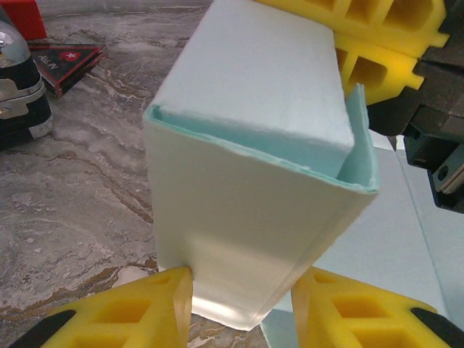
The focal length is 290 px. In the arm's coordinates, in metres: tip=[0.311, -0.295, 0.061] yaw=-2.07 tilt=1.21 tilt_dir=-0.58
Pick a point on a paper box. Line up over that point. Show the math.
Paper box: at (246, 182)
Going straight down, the gripper lands at: (239, 281)
Gap right in the picture ≈ -0.009 m (measured parallel to the ground, though from here the point appears right of the landing spot)
Gap up in the picture ≈ 0.000 m
Picture right, in the arm's axes = (cos(yaw), sin(yaw)) = (cos(-2.07), sin(-2.07)) = (-0.479, -0.878)
Picture up, in the arm's axes = (-sin(yaw), cos(yaw)) = (0.878, -0.479)
Move = gap right × picture right + gap up × picture up = -0.009 × (-0.479, -0.878) + 0.000 × (0.878, -0.479) = (0.004, 0.008) m
Target = tip + move = (0.311, -0.295) + (0.004, 0.008) = (0.315, -0.287) m
Distance to move = √(0.004² + 0.008²) = 0.009 m
Lined up already (within 0.02 m)? 0.009 < 0.02, so yes
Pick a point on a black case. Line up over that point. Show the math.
Black case: at (16, 101)
Going straight down, the gripper lands at: (239, 281)
Gap right in the picture ≈ -0.112 m
Gap up in the picture ≈ 0.082 m
Picture right, in the arm's axes = (cos(yaw), sin(yaw)) = (cos(-2.07), sin(-2.07)) = (-0.479, -0.878)
Picture up, in the arm's axes = (-sin(yaw), cos(yaw)) = (0.878, -0.479)
Move = gap right × picture right + gap up × picture up = -0.112 × (-0.479, -0.878) + 0.082 × (0.878, -0.479) = (0.126, 0.059) m
Target = tip + move = (0.311, -0.295) + (0.126, 0.059) = (0.437, -0.236) m
Distance to move = √(0.126² + 0.059²) = 0.139 m
Lined up already (within 0.02 m)? 0.139 ≥ 0.02, so no
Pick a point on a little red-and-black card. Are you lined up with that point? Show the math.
Little red-and-black card: at (69, 61)
Going straight down, the gripper lands at: (239, 281)
Gap right in the picture ≈ -0.126 m
Gap up in the picture ≈ 0.170 m
Picture right, in the arm's axes = (cos(yaw), sin(yaw)) = (cos(-2.07), sin(-2.07)) = (-0.479, -0.878)
Picture up, in the arm's axes = (-sin(yaw), cos(yaw)) = (0.878, -0.479)
Move = gap right × picture right + gap up × picture up = -0.126 × (-0.479, -0.878) + 0.170 × (0.878, -0.479) = (0.210, 0.029) m
Target = tip + move = (0.311, -0.295) + (0.210, 0.029) = (0.521, -0.266) m
Distance to move = √(0.210² + 0.029²) = 0.212 m
Lined up (within 0.02 m)? 0.212 ≥ 0.02, so no
